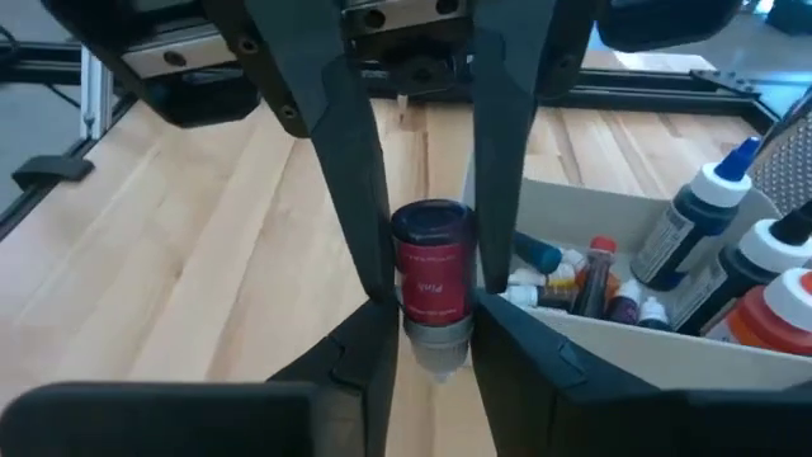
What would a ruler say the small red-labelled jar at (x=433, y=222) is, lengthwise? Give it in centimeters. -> 2.8 cm
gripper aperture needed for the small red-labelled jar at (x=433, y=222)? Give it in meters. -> 0.016 m
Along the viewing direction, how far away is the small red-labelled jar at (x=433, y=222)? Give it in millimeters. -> 88 mm
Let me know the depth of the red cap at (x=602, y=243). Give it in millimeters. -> 288 mm
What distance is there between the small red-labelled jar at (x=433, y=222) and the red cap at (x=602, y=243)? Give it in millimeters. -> 241 mm
